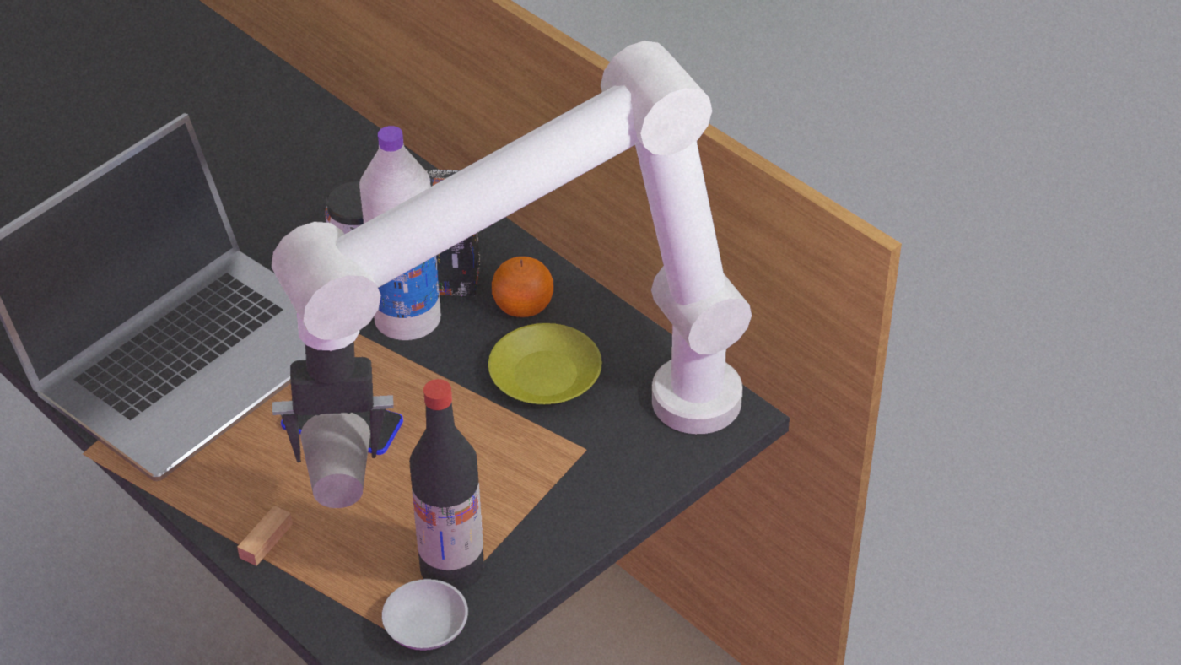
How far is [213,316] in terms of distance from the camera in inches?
105.64

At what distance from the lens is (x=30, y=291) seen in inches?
100.41

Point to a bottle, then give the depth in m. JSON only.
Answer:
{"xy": [446, 495], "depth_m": 2.252}

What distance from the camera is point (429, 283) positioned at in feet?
8.608

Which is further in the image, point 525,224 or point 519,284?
point 525,224

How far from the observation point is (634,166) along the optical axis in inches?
111.51

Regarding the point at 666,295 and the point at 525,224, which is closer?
the point at 666,295

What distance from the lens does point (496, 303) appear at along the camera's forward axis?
2.683 metres

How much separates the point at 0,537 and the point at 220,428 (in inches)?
45.66

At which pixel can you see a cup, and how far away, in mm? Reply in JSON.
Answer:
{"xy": [336, 457], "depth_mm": 2302}

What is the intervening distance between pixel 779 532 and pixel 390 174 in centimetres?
90.3

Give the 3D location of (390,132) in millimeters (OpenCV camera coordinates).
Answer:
(-245, -245, 2485)

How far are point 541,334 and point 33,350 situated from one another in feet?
2.121

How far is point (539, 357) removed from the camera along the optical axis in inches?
103.93

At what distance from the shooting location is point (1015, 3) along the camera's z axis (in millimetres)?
4641

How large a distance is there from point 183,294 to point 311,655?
0.627 metres

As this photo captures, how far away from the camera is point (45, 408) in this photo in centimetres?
259.7

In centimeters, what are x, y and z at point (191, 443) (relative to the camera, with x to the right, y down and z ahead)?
(-49.5, 13.8, 252.3)

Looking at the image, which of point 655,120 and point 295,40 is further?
point 295,40
